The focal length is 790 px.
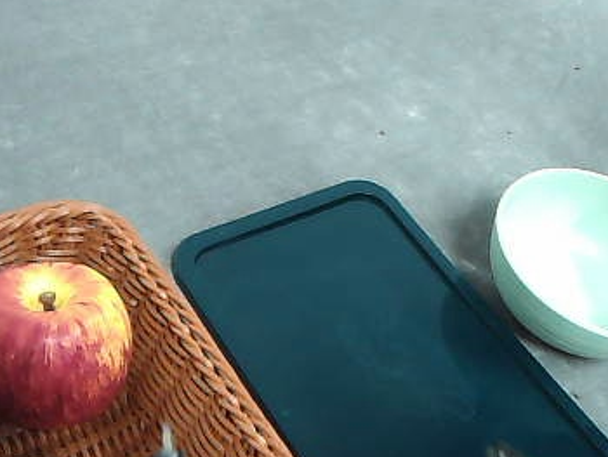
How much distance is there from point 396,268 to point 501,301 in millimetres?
72

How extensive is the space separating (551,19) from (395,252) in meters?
0.375

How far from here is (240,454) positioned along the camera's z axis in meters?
0.348

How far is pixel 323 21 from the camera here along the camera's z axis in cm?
69.3

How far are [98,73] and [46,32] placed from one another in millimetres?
58

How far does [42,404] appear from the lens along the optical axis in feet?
1.146

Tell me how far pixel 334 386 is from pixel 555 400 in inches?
5.24

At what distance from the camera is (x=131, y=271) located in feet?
1.315

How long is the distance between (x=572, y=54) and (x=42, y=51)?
460 mm

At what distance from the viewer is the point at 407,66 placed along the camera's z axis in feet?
2.200

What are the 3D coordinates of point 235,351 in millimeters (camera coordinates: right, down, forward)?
(-39, 69, 442)

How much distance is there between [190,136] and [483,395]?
269mm

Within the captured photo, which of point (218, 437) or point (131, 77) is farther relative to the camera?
point (131, 77)

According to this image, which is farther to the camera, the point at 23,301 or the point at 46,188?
the point at 46,188

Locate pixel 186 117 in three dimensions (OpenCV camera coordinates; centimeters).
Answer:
(-8.4, -7.9, 57.7)

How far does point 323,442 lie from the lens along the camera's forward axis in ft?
1.356

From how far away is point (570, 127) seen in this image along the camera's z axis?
0.655m

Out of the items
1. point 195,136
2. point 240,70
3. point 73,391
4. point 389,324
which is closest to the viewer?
point 73,391

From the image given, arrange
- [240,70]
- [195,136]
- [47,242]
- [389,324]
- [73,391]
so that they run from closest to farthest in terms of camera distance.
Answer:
[73,391] → [47,242] → [389,324] → [195,136] → [240,70]

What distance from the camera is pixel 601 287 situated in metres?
0.539

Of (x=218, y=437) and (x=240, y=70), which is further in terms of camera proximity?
(x=240, y=70)

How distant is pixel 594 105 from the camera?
68.4 cm

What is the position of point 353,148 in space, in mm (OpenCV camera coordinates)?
(37, -59, 588)
